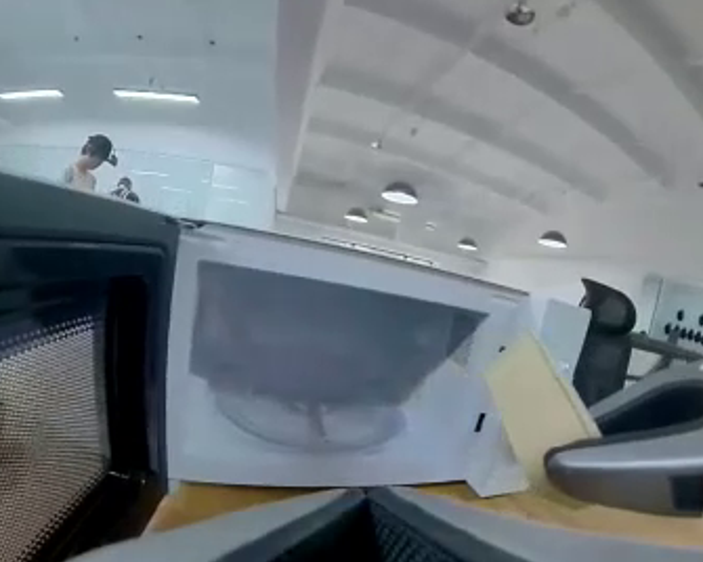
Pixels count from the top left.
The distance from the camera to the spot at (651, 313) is 175.0 inches.
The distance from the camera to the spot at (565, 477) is 4.3 inches.
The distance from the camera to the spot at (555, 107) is 137.8 inches.
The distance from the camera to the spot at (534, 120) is 154.8 inches.
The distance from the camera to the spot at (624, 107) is 116.6 inches.
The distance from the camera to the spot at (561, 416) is 5.3 inches.
